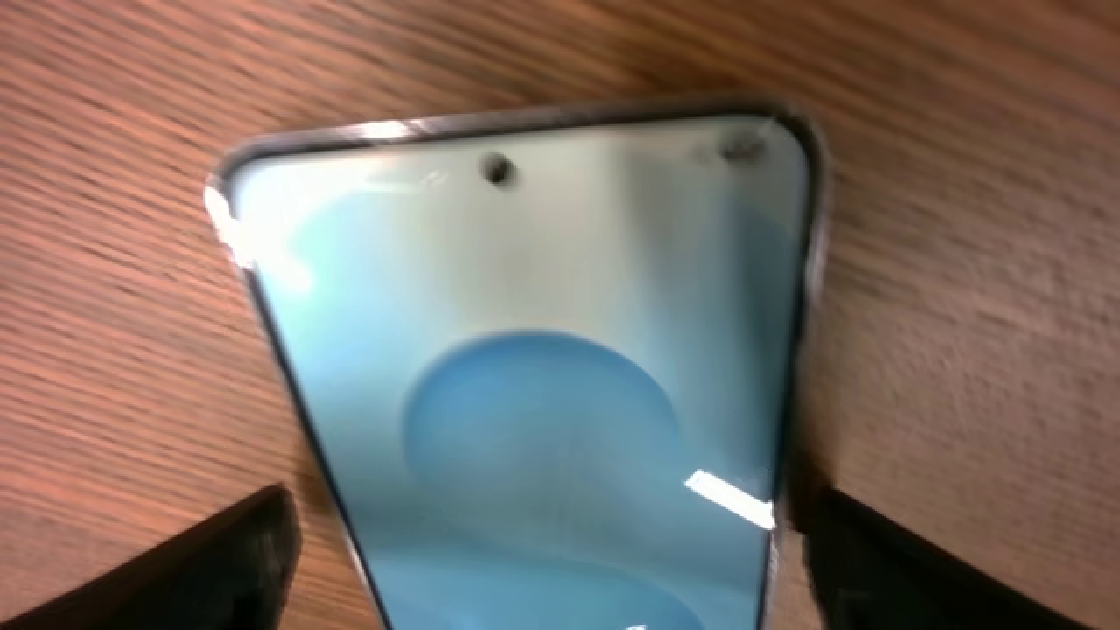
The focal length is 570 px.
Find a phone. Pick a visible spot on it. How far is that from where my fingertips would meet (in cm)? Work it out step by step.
Where the fingertips would meet: at (555, 517), depth ≈ 9.5 cm
Phone: at (531, 270), depth ≈ 7.6 cm
Ahead = object depth - fingertip depth = 7.6 - 9.5 = -1.9 cm
Right of the fingertips ≈ -0.3 cm
Down from the fingertips ≈ -4.0 cm
Straight-line distance = sqrt(ahead^2 + right^2 + down^2) = sqrt((-1.9)^2 + (-0.3)^2 + (-4.0)^2) = 4.4 cm
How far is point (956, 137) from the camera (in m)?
0.069
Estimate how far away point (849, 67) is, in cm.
6.6
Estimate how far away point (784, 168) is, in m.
0.071
